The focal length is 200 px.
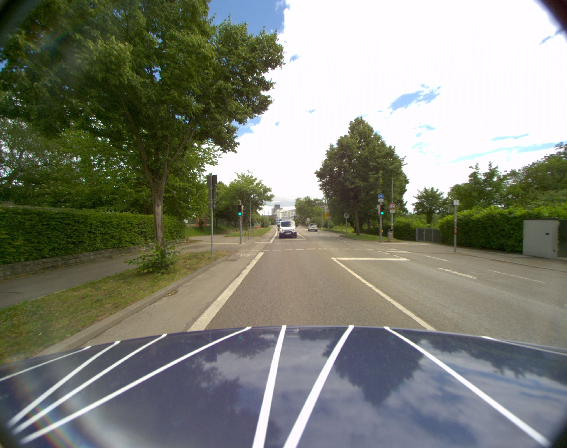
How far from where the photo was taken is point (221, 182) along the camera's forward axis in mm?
41718

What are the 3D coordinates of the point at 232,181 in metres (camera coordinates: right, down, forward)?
(-9.26, -7.87, 35.21)

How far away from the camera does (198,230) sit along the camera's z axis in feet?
108

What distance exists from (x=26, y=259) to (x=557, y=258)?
1990cm

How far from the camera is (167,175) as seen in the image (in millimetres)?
7135

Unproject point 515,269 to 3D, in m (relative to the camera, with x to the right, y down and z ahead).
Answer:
(8.77, 1.64, 7.56)

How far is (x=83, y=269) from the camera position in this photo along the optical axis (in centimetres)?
725

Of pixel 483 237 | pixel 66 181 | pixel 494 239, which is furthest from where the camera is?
pixel 66 181

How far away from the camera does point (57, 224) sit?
266 inches

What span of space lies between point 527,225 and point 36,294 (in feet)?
61.0

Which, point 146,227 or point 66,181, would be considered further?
point 66,181

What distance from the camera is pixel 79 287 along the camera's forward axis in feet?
18.0

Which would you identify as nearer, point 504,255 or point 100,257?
point 100,257

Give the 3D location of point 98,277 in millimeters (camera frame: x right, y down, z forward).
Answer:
(-6010, 1659, 6423)

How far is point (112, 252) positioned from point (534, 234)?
1936 cm

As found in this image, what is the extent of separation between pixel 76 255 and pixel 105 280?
2.49 m

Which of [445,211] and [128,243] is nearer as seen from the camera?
[128,243]

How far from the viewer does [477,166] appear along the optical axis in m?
32.4

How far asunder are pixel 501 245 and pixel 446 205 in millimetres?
51759

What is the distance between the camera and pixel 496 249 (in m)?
11.5

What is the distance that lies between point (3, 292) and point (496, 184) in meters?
48.3

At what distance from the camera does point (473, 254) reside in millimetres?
10949

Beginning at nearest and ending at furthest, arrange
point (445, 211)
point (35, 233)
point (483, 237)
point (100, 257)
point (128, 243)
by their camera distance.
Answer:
point (35, 233)
point (100, 257)
point (128, 243)
point (483, 237)
point (445, 211)
